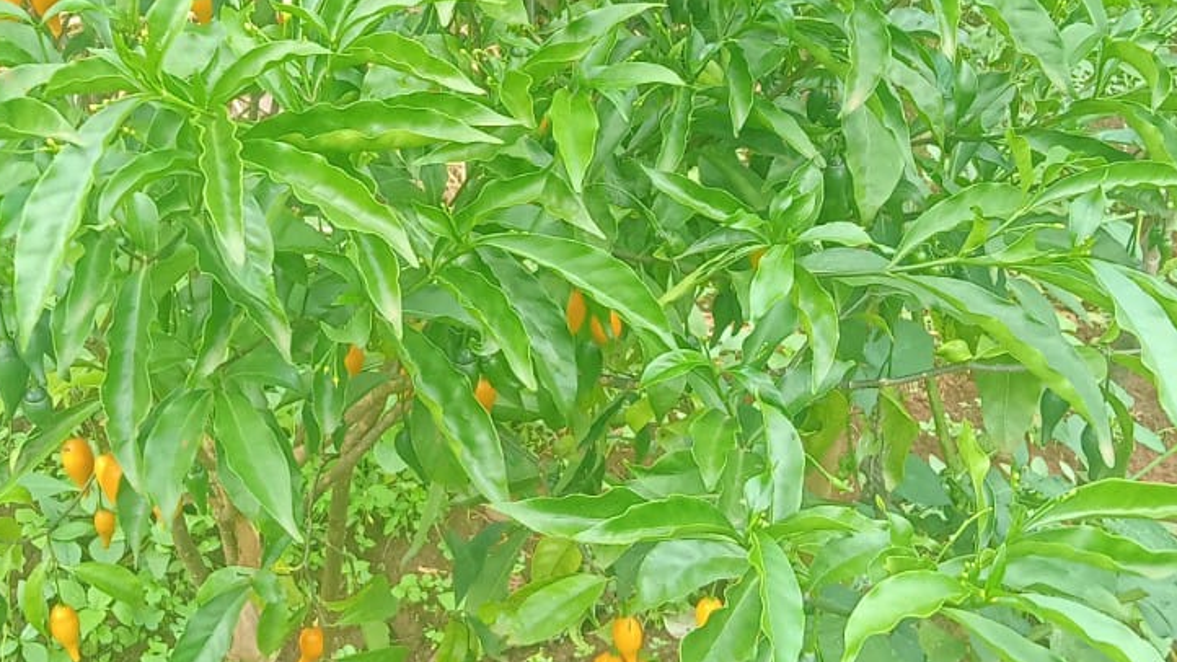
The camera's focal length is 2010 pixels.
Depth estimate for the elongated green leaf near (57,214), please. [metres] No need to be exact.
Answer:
1.2
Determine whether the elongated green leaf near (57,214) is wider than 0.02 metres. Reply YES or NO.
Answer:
YES
